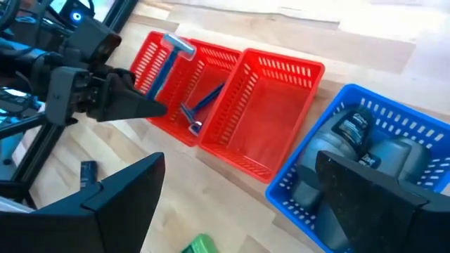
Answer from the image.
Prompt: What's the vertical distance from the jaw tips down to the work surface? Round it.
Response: I'd estimate 21 centimeters.

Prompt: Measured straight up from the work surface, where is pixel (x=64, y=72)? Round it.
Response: It's 22 centimeters up.

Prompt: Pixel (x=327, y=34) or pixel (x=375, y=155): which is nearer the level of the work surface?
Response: Pixel (x=327, y=34) is lower.

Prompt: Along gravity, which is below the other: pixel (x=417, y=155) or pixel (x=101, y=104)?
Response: Pixel (x=417, y=155) is lower.

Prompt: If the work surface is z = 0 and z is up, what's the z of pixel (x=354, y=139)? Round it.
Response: Its height is 7 centimeters.

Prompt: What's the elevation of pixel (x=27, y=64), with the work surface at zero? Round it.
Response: Its height is 22 centimeters.

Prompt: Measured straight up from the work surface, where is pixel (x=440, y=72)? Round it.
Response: Its height is 0 centimeters.

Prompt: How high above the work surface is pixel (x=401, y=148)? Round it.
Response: It's 8 centimeters up.

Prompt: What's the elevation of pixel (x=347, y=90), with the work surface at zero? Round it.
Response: It's 6 centimeters up.

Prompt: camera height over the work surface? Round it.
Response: The camera is at 31 centimeters.

